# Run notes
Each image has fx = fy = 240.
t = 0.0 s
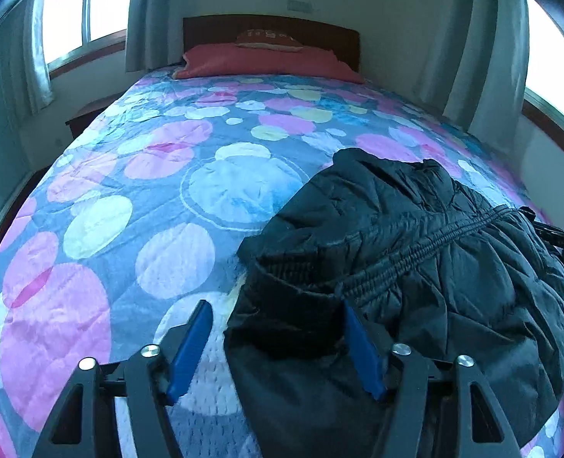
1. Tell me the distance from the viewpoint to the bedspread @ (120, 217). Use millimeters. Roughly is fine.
215
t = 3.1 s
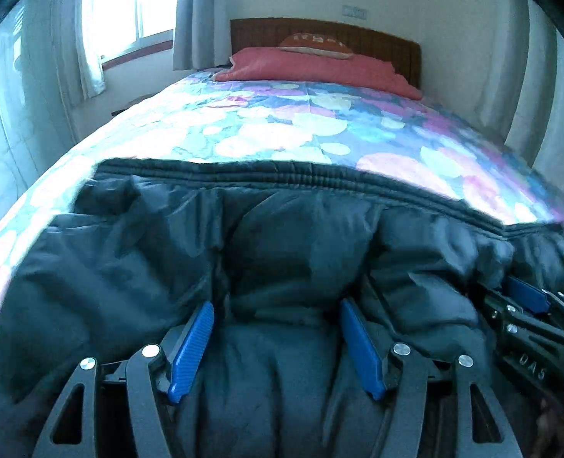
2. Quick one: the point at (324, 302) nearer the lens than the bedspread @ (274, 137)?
yep
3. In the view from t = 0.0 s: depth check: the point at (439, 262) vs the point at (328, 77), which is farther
point at (328, 77)
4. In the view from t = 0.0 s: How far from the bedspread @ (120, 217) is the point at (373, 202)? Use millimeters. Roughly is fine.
266
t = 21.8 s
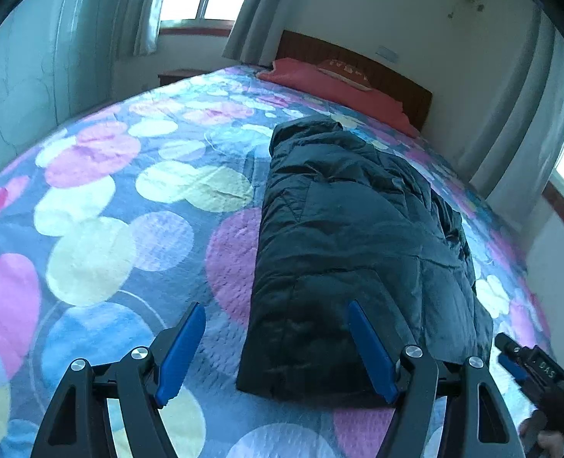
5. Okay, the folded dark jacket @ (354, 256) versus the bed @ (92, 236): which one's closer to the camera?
folded dark jacket
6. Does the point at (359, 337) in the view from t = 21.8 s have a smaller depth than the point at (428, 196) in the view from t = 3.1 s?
yep
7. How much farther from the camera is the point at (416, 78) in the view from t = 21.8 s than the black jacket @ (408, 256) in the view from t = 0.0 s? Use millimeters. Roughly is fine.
1146
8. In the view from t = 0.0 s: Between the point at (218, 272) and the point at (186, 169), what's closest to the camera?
point at (218, 272)
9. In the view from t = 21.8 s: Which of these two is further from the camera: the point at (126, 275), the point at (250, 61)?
point at (250, 61)
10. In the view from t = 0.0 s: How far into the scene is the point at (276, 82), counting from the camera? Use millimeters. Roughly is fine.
780
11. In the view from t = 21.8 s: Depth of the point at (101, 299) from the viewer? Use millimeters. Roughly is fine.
146
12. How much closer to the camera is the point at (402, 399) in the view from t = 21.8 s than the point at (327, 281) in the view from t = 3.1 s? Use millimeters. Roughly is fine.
58
